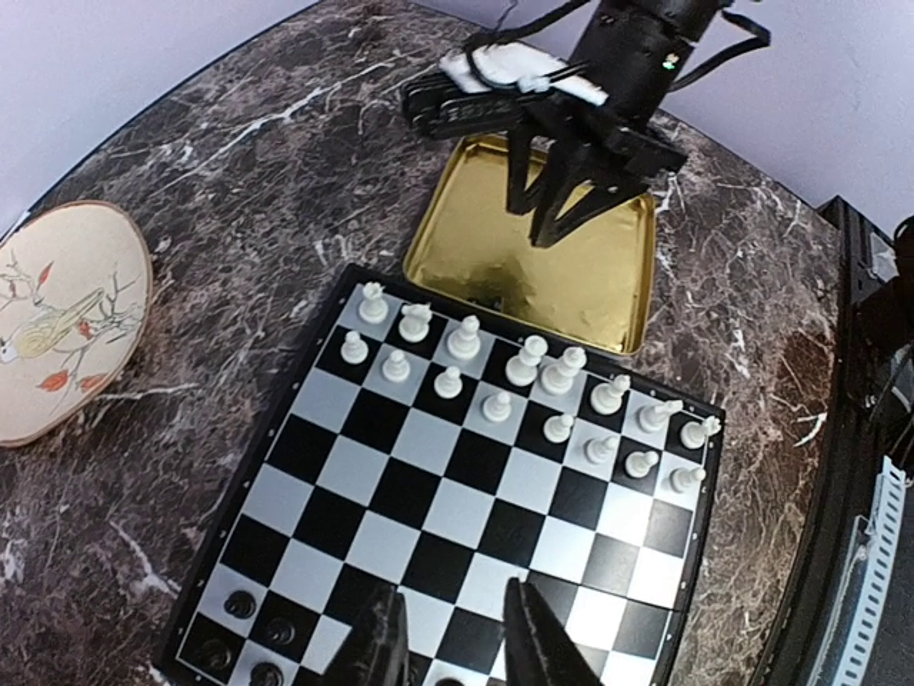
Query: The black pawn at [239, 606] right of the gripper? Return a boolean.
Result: false
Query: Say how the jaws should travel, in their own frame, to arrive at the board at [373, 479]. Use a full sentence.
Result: Move the gripper 4.2 centimetres left, 8.6 centimetres down and 14.6 centimetres forward.
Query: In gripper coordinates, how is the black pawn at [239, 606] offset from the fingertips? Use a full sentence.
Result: The gripper should go 11.1 centimetres left, 12.7 centimetres down and 8.0 centimetres forward.
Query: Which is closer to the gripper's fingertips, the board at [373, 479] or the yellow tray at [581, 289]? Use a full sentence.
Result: Measured against the board and the yellow tray, the gripper tips sit closer to the board.
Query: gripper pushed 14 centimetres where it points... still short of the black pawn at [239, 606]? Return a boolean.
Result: false
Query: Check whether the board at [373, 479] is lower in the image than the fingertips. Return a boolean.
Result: False.
